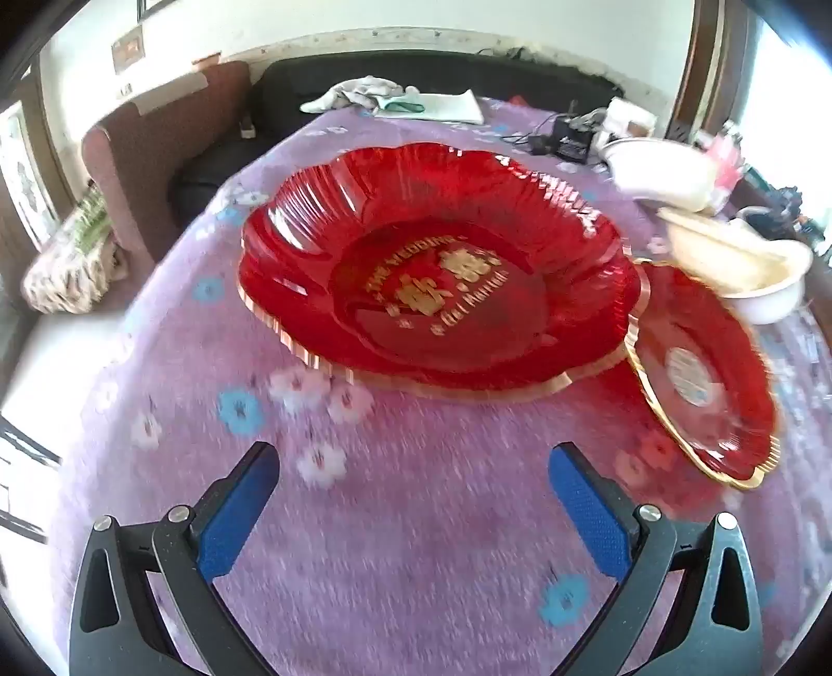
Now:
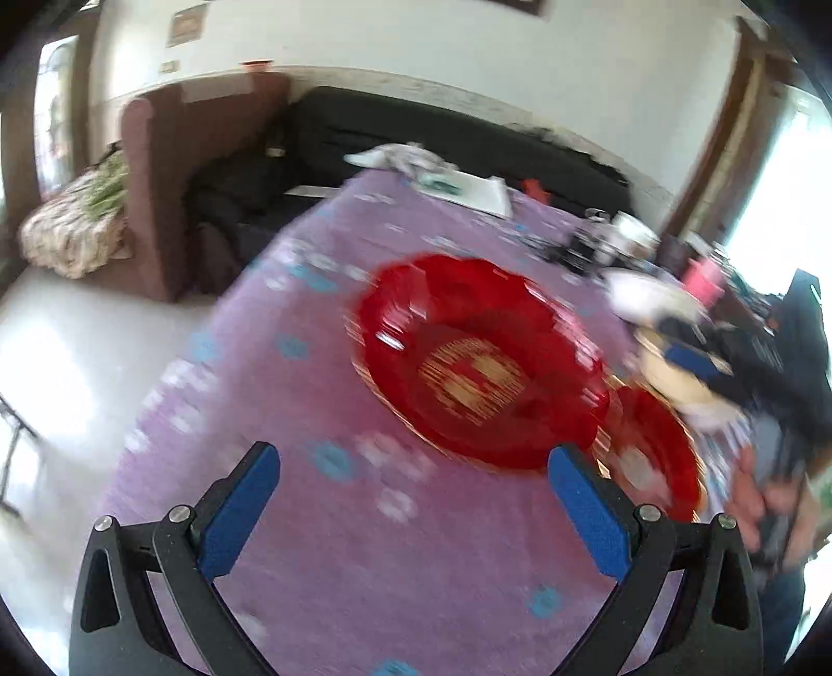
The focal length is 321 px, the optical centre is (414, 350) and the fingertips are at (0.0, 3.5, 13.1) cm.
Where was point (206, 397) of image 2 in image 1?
[123, 367]
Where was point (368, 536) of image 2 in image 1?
[283, 510]
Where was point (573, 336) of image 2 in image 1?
[570, 206]
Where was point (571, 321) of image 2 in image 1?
[565, 189]
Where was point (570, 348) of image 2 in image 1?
[570, 221]
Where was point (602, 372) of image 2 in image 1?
[619, 243]
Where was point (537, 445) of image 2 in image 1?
[538, 355]
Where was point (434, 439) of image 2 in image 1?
[375, 367]
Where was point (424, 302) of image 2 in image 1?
[354, 205]
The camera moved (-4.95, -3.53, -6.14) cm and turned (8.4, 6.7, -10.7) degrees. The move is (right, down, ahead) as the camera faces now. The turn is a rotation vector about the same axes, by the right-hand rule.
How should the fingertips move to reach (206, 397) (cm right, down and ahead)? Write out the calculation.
In image 1: (123, 367)
Lens distortion: too large to triangulate
Depth ≈ 16.8 cm
Right of the camera ≈ -13.0 cm
Down from the camera ≈ 3.0 cm
Offset = (right, down, depth) − fingertips = (-13.0, 3.0, 16.8) − (0.0, 3.5, 13.1) = (-13.0, -0.5, 3.7) cm
Would the fingertips close on that exact spot? no
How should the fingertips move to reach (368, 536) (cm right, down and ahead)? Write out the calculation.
In image 1: (283, 510)
Lens distortion: too large to triangulate
Depth ≈ 15.0 cm
Right of the camera ≈ -2.5 cm
Down from the camera ≈ 10.0 cm
Offset = (right, down, depth) − fingertips = (-2.5, 10.0, 15.0) − (0.0, 3.5, 13.1) = (-2.5, 6.5, 1.9) cm
Would the fingertips close on that exact spot? no
